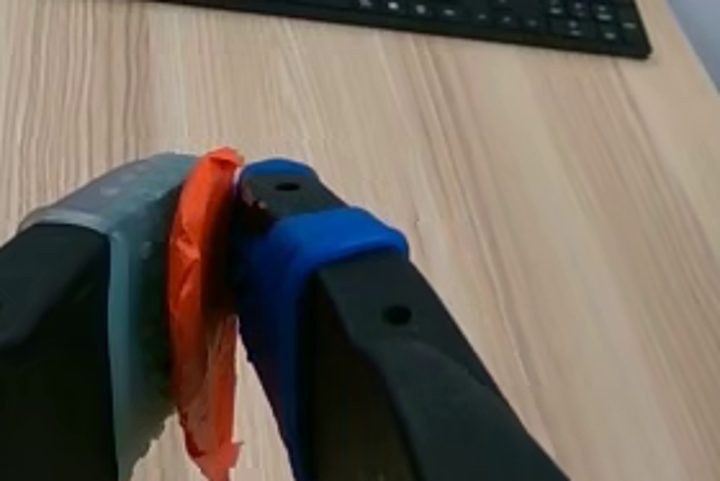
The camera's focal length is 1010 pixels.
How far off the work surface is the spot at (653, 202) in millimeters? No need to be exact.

0 mm

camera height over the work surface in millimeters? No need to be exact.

411 mm

